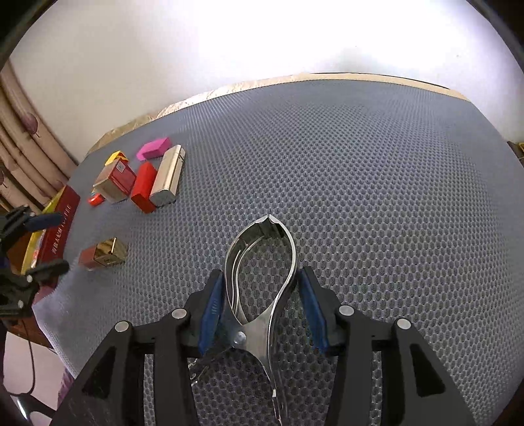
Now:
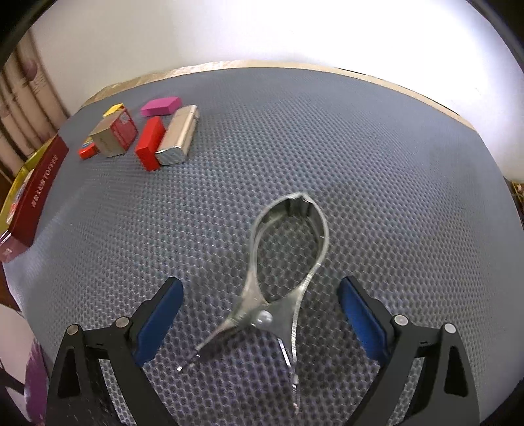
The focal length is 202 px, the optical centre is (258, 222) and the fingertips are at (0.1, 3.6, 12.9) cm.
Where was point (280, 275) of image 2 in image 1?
[258, 296]
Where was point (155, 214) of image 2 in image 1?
[153, 252]
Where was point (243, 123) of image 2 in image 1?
[225, 152]
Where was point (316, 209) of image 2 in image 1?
[283, 228]
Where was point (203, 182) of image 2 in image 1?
[190, 218]
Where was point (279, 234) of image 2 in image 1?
[257, 258]
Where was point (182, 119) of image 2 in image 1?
[169, 161]
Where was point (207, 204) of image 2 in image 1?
[194, 238]
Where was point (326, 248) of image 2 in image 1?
[294, 263]
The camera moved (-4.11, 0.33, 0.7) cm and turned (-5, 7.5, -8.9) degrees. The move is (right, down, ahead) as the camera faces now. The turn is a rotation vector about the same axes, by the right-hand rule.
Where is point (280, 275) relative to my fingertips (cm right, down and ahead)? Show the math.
Same point in image 1: (258, 296)
Lens distortion: small
Corrected for the turn = (258, 296) rotated by (5, -7.5, 8.9) degrees = (222, 274)
Disparity in x = 222 − 280 = -58 px
Pixels from centre = 222 − 258 = -36 px
Depth = (focal length × move right − pixels from centre × move ahead) / disparity = (202 × (-4.11) − (-36) × 0.7) / (-58) = (-830.22 − (-25.2)) / (-58) = -805.02 / (-58) = 13.9 cm
Right of the camera ≈ 1.5 cm
Down from the camera ≈ 3.8 cm
Offset = (right, down, depth) − fingertips = (1.5, 3.8, 13.9) − (0.1, 3.6, 12.9) = (1.4, 0.2, 1.0) cm
Between the fingers? maybe
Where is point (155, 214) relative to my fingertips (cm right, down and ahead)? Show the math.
Same point in image 1: (153, 252)
Lens distortion: too large to triangulate
Depth by eye ≈ 16.8 cm
Right of the camera ≈ -9.5 cm
Down from the camera ≈ -0.7 cm
Offset = (right, down, depth) − fingertips = (-9.5, -0.7, 16.8) − (0.1, 3.6, 12.9) = (-9.6, -4.3, 3.9) cm
Between the fingers? no
